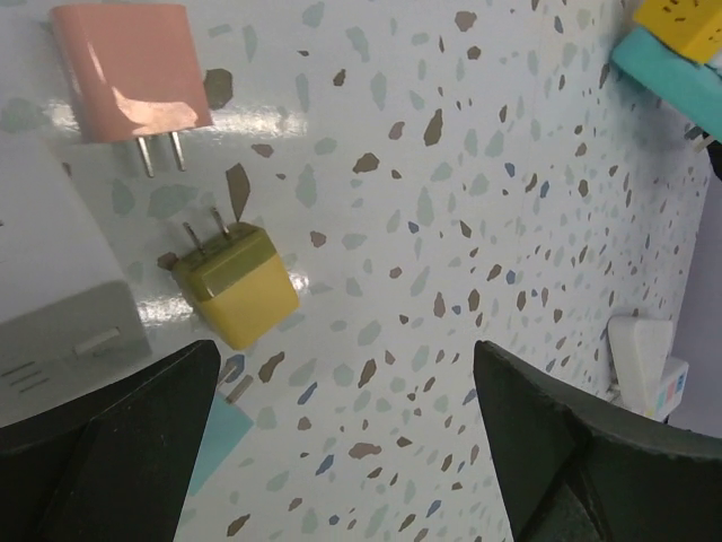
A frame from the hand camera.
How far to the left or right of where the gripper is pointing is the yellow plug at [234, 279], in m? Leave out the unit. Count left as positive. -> 0.05
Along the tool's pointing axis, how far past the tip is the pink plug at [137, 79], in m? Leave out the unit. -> 0.07
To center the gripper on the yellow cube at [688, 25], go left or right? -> right
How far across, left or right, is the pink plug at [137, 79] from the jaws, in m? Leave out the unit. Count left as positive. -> 0.07
